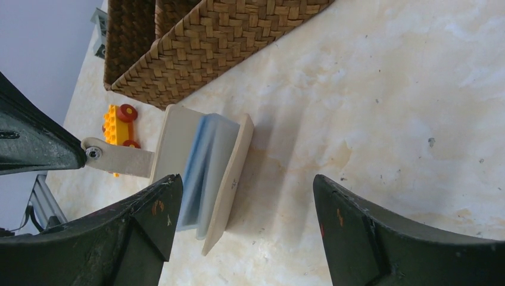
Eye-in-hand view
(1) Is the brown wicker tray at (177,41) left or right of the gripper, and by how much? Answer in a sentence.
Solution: Laterally, the brown wicker tray at (177,41) lies away from the gripper tips by 64 mm to the left.
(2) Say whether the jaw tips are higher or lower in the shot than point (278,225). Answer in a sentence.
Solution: The jaw tips are higher in the shot.
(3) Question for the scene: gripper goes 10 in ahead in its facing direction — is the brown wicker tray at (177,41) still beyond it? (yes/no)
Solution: No
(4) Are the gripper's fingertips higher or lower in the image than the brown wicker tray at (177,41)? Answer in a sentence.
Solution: The gripper's fingertips are lower in the image.
